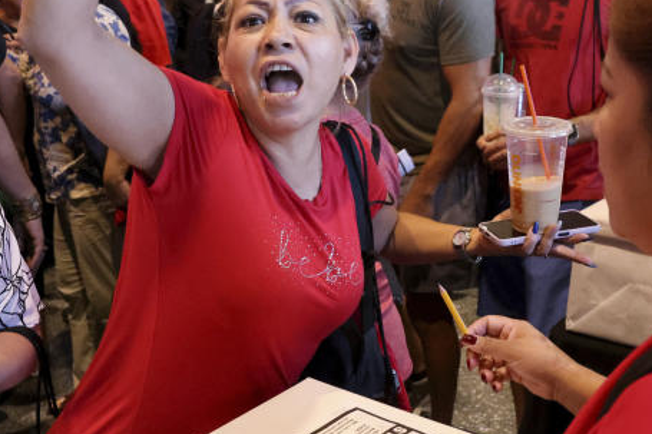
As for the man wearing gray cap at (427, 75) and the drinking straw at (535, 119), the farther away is the man wearing gray cap.
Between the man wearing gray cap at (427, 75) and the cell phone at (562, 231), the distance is 0.9 meters.
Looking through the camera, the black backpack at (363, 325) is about 1.2 meters away.
